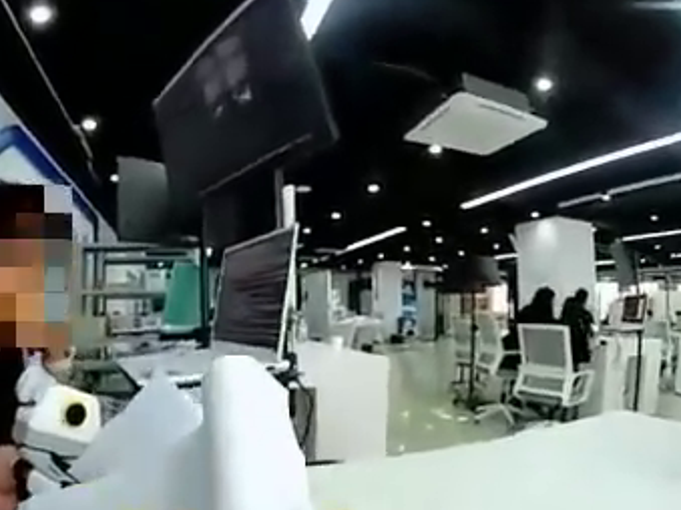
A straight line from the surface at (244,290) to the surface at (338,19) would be 2.3 metres long.
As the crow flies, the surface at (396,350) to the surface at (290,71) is 5.0 metres.
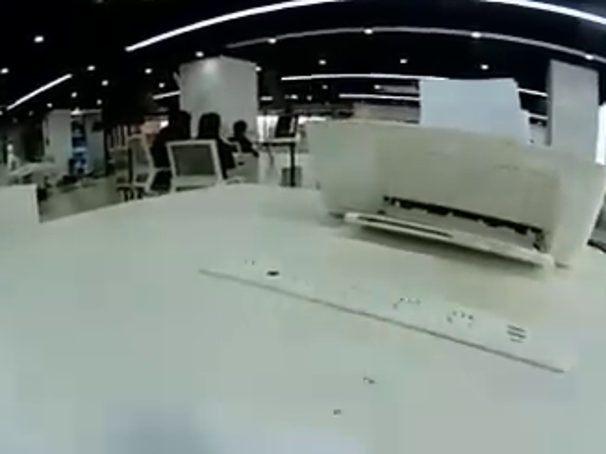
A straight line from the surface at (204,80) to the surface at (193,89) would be 0.2 metres long.
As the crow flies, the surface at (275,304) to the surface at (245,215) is 0.3 metres.
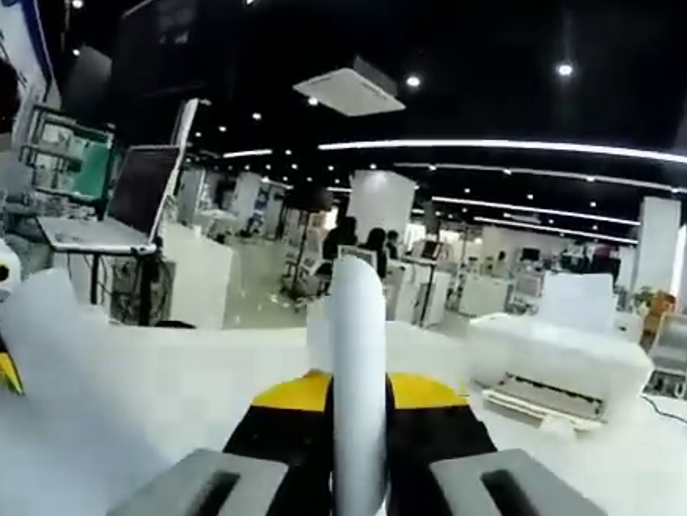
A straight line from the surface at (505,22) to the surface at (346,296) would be 2.9 metres long.
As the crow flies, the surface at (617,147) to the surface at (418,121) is 2.7 metres.
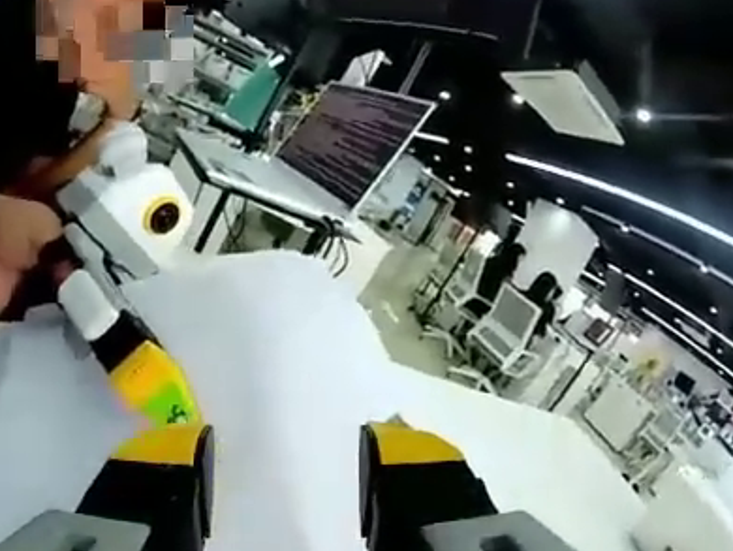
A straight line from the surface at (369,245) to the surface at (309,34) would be 1.1 metres long.
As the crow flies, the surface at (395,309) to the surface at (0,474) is 4.3 metres.
